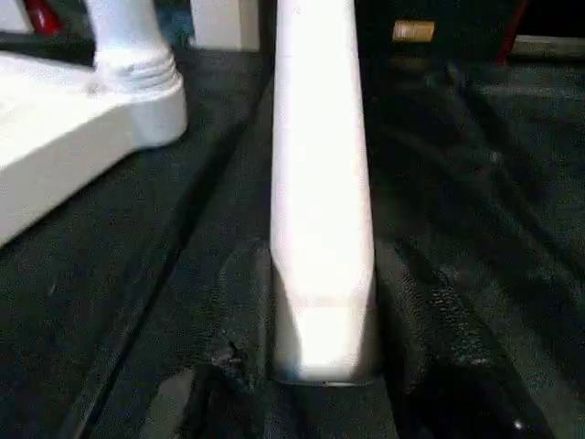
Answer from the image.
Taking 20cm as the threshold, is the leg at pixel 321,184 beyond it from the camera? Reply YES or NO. NO
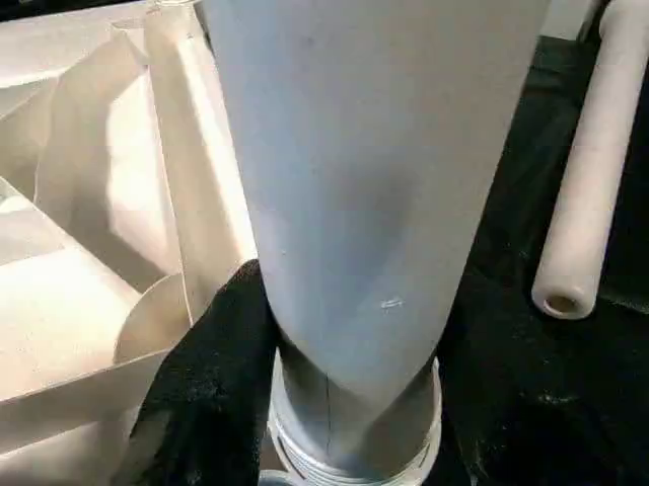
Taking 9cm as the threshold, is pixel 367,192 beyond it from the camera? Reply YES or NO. NO
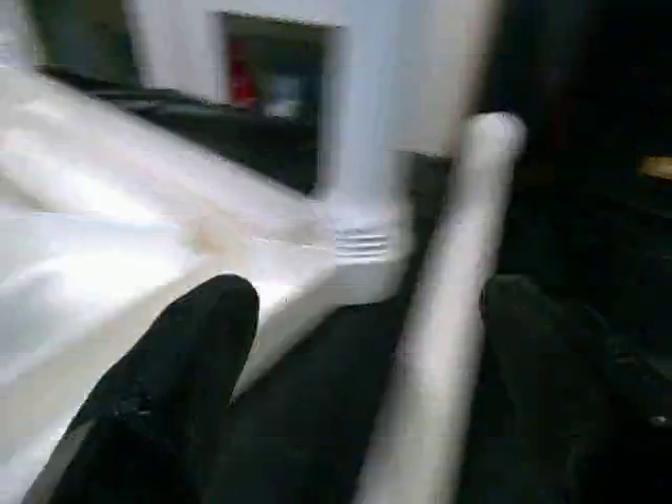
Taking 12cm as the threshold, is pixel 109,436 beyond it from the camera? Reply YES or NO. NO
